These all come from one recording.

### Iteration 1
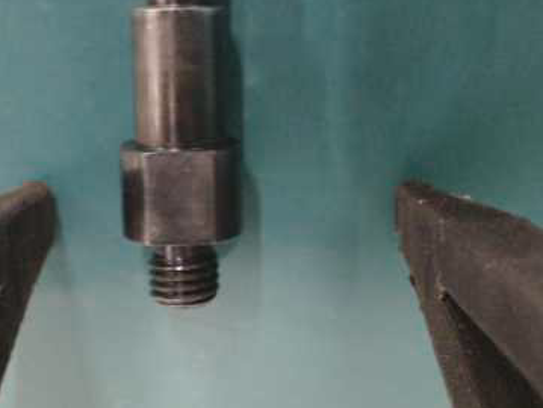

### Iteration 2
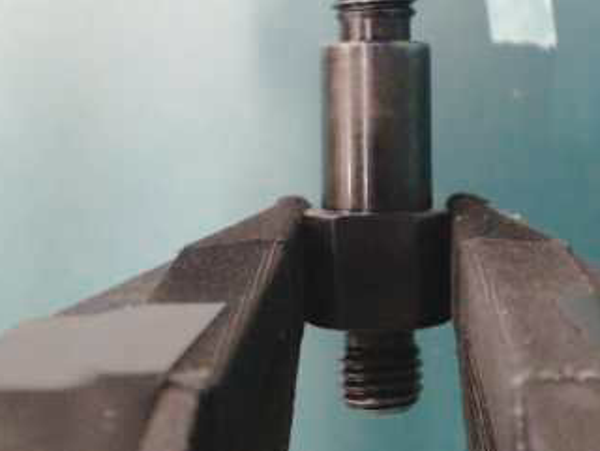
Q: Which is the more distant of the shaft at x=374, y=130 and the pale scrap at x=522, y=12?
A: the pale scrap
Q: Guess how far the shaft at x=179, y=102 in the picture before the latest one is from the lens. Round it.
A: approximately 13 centimetres
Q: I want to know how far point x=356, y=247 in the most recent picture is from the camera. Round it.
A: approximately 14 centimetres
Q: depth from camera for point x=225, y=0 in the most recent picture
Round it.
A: approximately 20 centimetres
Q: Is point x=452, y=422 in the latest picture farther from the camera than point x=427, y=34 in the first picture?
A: yes
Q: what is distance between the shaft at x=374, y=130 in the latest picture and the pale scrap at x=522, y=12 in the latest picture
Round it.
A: approximately 6 centimetres
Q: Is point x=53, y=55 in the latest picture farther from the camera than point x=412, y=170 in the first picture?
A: yes
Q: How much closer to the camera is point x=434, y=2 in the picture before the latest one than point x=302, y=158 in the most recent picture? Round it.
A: 6 centimetres
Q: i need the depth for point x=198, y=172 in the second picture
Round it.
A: approximately 20 centimetres
